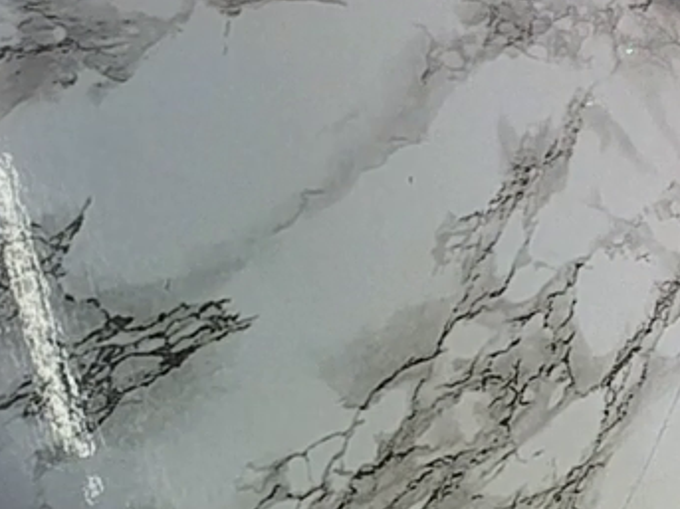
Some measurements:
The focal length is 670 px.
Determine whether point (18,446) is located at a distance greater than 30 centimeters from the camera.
nope
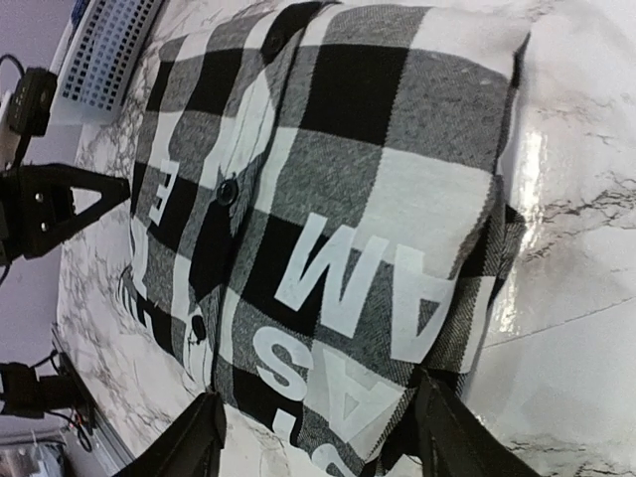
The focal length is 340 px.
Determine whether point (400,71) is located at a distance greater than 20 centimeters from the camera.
nope
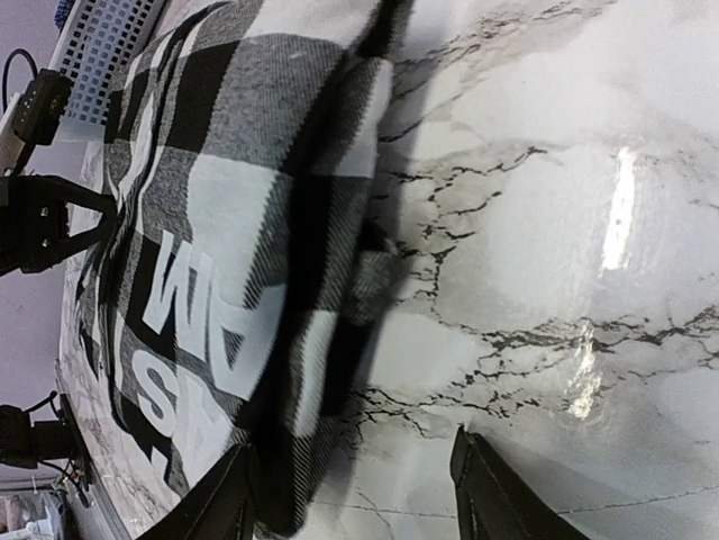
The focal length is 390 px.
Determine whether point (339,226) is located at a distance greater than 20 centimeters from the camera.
nope
